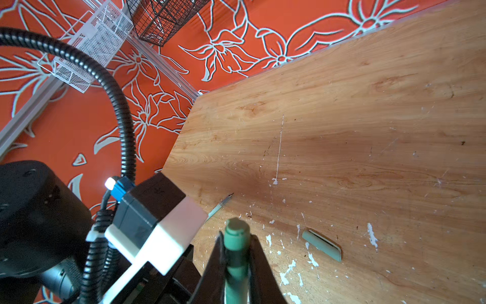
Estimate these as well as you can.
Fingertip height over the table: 232 mm
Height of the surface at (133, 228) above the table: 270 mm
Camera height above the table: 316 mm
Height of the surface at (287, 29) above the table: 74 mm
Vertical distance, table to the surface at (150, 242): 263 mm
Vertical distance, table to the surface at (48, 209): 301 mm
